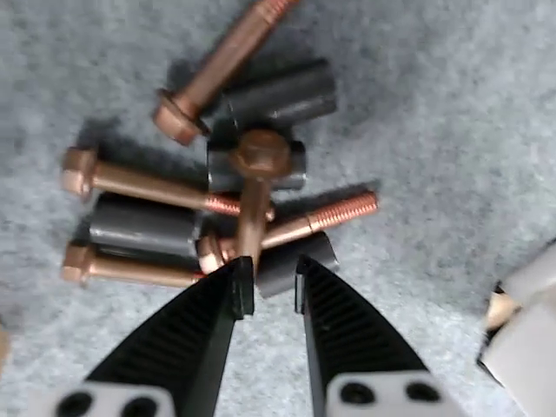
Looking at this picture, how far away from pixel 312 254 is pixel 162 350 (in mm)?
84

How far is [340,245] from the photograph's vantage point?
0.578 feet

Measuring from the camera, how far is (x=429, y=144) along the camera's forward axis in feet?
0.522

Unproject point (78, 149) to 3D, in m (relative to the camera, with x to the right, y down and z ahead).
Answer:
(-0.064, -0.018, 0.134)

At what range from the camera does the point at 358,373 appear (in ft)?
0.265

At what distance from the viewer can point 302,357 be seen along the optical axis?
0.202 m

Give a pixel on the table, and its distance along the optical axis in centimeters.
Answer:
[451, 86], 15.0 centimeters

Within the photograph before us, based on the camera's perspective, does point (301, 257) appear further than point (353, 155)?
No

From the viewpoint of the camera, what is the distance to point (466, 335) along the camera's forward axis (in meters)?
0.211

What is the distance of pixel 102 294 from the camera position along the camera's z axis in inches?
6.69

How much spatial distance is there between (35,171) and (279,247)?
9.7 cm

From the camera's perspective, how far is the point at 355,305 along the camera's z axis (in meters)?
0.104

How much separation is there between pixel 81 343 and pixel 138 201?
0.261 ft

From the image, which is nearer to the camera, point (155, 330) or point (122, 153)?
point (155, 330)

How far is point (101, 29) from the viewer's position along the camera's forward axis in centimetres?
12.7

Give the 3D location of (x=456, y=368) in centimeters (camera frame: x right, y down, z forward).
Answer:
(10.6, 9.3, 22.2)

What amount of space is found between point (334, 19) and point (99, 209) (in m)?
0.106

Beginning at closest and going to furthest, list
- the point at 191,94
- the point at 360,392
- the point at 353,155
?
the point at 360,392
the point at 191,94
the point at 353,155
